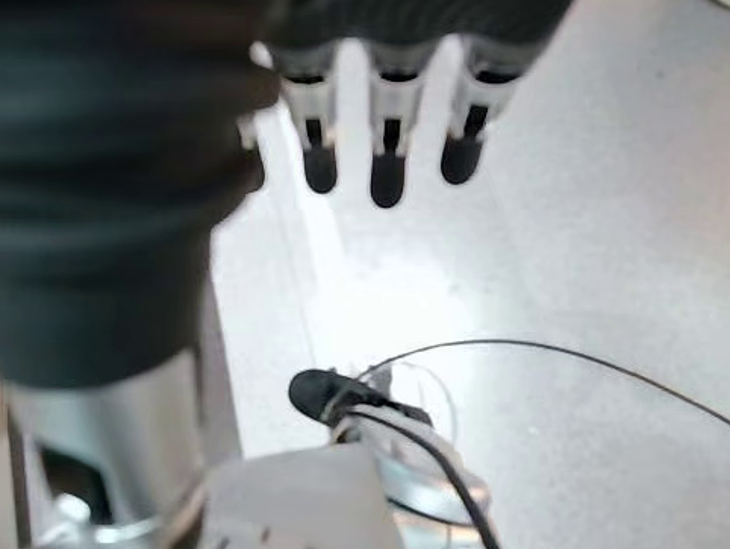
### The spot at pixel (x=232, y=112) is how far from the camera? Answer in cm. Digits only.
5.9

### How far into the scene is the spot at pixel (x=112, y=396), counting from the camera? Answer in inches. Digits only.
2.5

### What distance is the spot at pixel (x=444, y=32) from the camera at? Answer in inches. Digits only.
3.4

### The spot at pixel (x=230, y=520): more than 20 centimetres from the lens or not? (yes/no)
no

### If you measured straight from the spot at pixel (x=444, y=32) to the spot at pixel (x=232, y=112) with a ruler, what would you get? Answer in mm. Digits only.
46

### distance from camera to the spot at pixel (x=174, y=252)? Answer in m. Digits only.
0.060

